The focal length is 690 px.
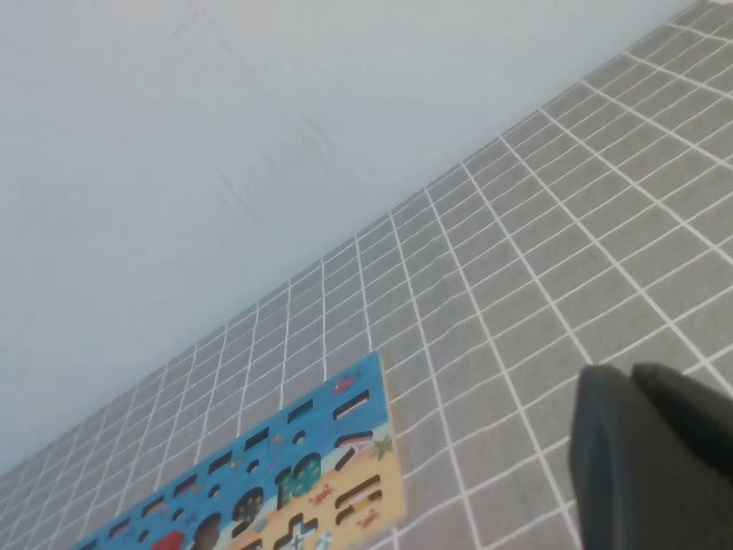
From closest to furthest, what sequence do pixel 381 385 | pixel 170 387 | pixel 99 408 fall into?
pixel 381 385 → pixel 170 387 → pixel 99 408

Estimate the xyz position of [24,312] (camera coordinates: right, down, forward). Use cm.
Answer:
(-37.2, 3.3, 78.2)

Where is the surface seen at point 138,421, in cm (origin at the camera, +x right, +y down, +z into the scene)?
(-24.2, 15.3, 76.7)

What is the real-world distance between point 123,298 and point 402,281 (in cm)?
34.8

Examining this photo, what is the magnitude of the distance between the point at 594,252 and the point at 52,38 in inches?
20.22

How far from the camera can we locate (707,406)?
0.096 meters

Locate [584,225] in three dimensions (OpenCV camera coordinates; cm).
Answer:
(16.8, -4.3, 51.3)

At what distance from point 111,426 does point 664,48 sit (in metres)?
0.705

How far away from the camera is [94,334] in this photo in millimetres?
809

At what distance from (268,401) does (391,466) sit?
0.199 meters

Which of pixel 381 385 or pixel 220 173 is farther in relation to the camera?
pixel 220 173

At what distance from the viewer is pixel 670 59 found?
630mm

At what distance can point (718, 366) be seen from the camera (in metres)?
0.346

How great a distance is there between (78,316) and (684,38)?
0.690m

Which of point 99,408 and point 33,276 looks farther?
point 99,408

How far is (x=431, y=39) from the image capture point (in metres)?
0.683

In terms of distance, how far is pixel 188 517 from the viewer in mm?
546

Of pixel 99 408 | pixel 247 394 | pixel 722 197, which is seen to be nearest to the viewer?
pixel 722 197

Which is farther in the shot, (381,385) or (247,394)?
(247,394)

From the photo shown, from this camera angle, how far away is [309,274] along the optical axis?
781mm

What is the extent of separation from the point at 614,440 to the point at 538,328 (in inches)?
14.83

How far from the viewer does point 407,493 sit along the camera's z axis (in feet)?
1.360

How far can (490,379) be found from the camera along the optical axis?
0.445 meters
